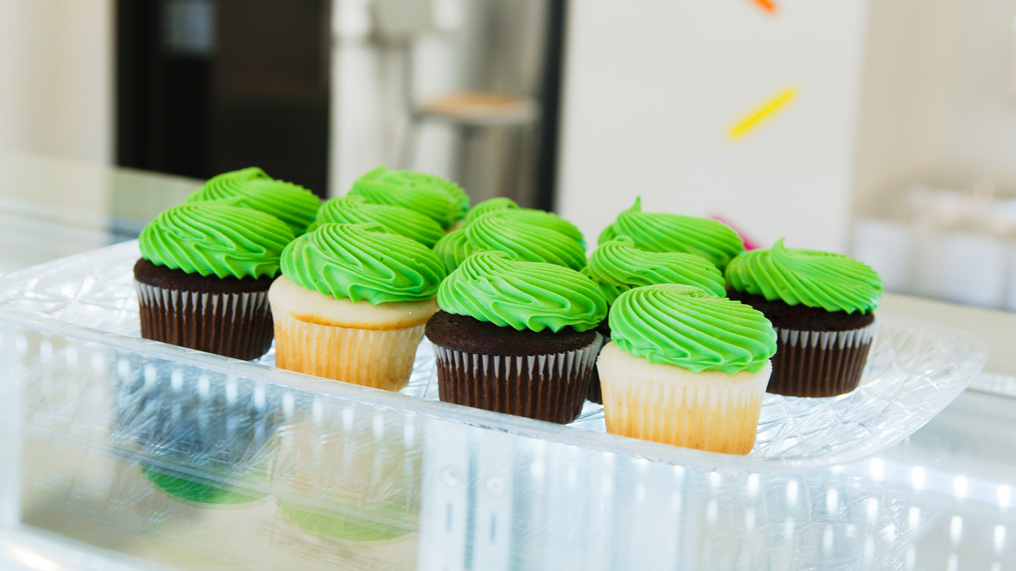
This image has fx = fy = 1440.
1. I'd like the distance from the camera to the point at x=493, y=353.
60.3 centimetres
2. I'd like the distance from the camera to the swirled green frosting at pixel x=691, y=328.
56.3 centimetres
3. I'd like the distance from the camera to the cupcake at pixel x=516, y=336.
60.8 centimetres
